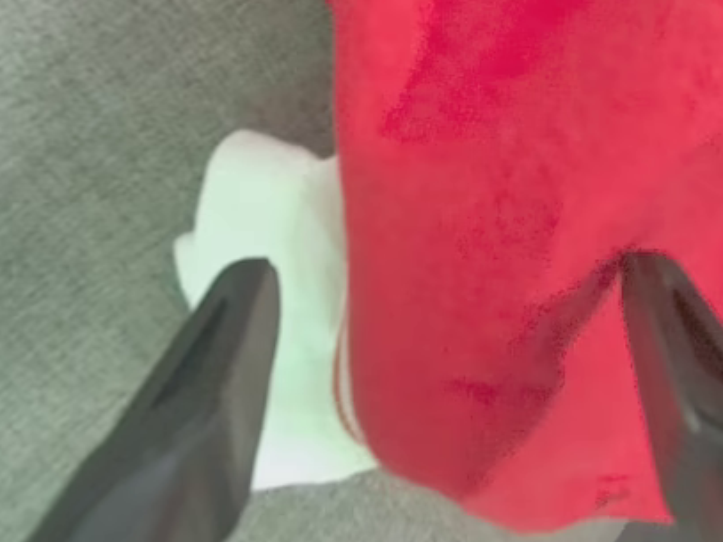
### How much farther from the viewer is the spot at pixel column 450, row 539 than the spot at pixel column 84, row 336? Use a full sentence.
The spot at pixel column 450, row 539 is more remote from the camera than the spot at pixel column 84, row 336 by 5.2 centimetres.

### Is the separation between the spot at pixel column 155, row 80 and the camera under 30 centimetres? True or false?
True

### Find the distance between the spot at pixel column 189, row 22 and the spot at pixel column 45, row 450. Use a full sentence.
From the spot at pixel column 189, row 22 to the spot at pixel column 45, row 450 it is 6.8 centimetres.

